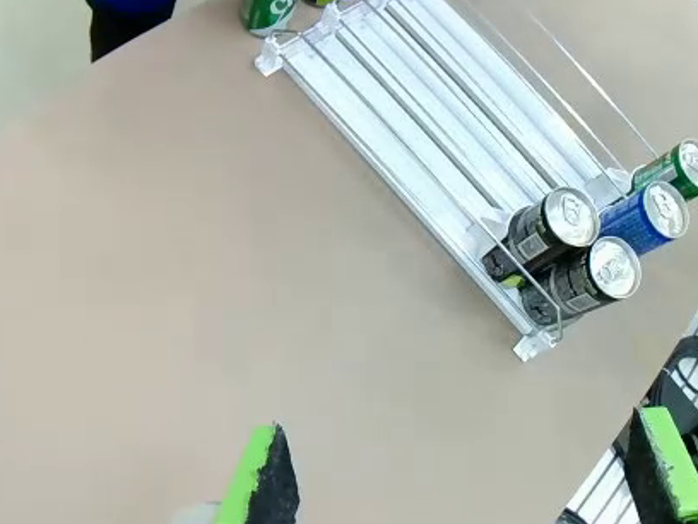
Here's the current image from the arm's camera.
Can you tell how far point (431, 327) is from the camera, in centimeters? Number only.
Answer:
54.1
camera-to-point (520, 69) minus camera-to-point (618, 411), in centimeters? Number only.
Answer:
9.4
Which is the more faraway one, point (428, 290) or point (252, 420)?
Answer:
point (428, 290)
How much distance separates the camera from point (532, 254), in centimeters? Number only.
Answer:
48.3
What depth does the camera see point (428, 334) at, in centimeters? Number only.
Answer:
53.7
Find the real distance, not the image one, between point (532, 254) and point (431, 327). Give it in centimeters. Number only.
Answer:
11.4
